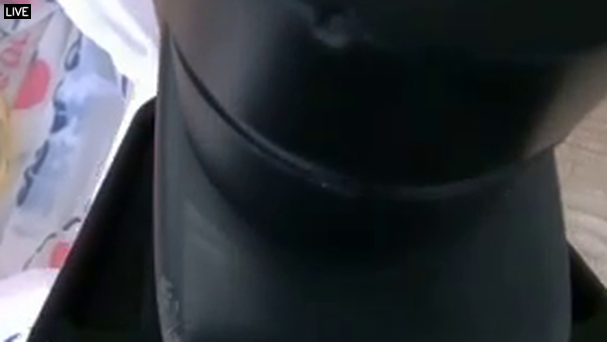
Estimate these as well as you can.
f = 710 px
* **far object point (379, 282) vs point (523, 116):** point (379, 282)
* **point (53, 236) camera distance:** 28.3 centimeters
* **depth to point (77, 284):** 8.6 centimeters
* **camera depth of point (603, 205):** 26.4 centimeters
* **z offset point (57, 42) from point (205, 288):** 26.4 centimeters
